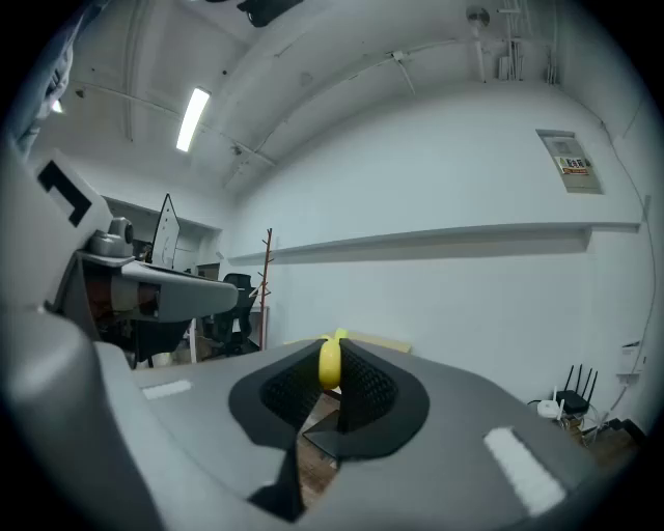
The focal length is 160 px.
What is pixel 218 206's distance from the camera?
9.740 feet

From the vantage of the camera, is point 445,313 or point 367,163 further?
point 367,163

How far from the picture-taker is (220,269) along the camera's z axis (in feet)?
10.873

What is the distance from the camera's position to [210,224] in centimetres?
285.4

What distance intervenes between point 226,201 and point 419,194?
3886 mm

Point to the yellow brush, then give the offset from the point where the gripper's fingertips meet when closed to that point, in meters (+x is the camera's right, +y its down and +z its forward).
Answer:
(328,361), offset (0.004, 0.013, -0.011)

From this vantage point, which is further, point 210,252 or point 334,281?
point 210,252

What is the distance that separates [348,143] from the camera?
4.489 ft

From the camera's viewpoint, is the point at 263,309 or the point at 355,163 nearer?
the point at 355,163

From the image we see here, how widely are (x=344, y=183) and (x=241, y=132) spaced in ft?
6.196

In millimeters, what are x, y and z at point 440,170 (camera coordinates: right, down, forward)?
(708, -614, 826)

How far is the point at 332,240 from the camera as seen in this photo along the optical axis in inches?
50.47

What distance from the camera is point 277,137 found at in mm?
1798

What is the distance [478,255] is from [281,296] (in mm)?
1899

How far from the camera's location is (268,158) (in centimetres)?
218.3

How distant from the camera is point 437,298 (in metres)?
0.890

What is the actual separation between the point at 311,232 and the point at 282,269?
0.694 metres

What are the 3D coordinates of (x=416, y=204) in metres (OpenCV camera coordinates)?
(0.539, -0.379, 0.908)
